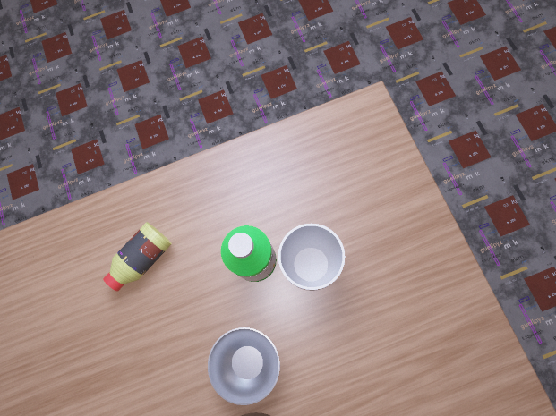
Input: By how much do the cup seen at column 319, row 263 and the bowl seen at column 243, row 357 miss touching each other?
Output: 3.2 in.
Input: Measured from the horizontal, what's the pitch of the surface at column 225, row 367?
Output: 36 deg.
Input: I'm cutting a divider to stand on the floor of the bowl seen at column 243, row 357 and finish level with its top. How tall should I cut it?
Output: 1.5 in.
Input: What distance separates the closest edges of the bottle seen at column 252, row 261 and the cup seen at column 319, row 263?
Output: 0.4 in.
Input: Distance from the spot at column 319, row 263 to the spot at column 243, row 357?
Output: 7.1 in.
